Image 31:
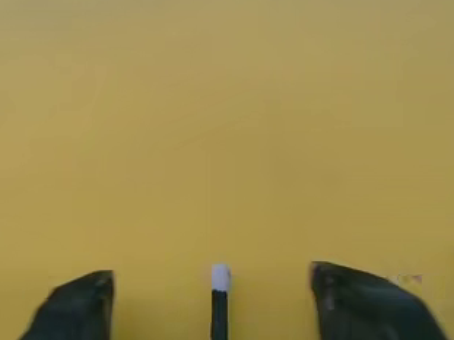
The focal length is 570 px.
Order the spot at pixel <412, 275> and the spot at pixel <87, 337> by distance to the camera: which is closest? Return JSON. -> {"value": "spot at pixel <87, 337>"}
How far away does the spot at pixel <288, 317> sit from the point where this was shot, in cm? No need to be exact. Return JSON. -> {"value_cm": 10}
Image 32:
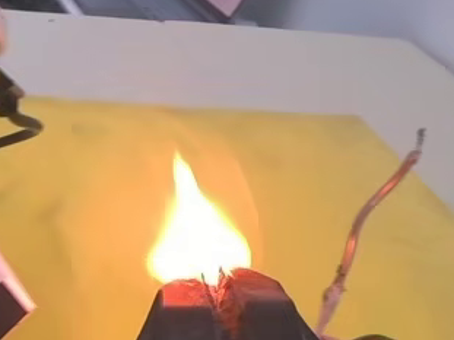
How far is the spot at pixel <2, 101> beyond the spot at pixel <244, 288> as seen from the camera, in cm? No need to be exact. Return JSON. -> {"value_cm": 13}
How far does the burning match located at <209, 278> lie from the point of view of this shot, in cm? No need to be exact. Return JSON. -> {"value_cm": 9}
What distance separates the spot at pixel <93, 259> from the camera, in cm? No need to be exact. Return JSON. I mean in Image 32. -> {"value_cm": 31}
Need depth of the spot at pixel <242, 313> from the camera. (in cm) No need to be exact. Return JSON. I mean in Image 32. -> {"value_cm": 8}
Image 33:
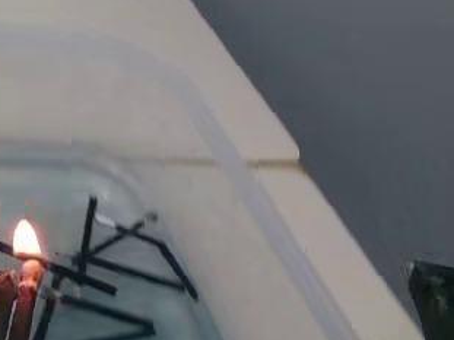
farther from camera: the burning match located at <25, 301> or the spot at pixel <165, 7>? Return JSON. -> {"value": "spot at pixel <165, 7>"}
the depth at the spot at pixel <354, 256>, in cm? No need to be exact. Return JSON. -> {"value_cm": 28}
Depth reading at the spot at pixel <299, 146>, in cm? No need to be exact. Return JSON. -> {"value_cm": 39}
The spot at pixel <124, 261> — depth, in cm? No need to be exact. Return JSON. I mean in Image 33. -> {"value_cm": 19}
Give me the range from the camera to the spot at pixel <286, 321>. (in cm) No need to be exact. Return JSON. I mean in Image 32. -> {"value_cm": 8}
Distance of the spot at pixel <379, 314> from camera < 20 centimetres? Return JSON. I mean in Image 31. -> {"value": true}
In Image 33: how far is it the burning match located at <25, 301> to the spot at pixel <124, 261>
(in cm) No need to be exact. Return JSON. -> {"value_cm": 9}
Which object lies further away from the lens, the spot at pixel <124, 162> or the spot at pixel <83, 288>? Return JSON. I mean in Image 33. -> {"value": "spot at pixel <124, 162>"}
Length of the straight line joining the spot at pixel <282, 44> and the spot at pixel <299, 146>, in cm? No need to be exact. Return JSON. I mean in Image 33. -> {"value_cm": 7}
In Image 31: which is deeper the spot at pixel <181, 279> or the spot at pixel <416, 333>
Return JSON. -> {"value": "spot at pixel <181, 279>"}
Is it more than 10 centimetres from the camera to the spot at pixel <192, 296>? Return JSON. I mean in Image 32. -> {"value": false}
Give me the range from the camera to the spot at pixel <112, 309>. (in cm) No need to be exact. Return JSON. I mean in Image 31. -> {"value_cm": 10}
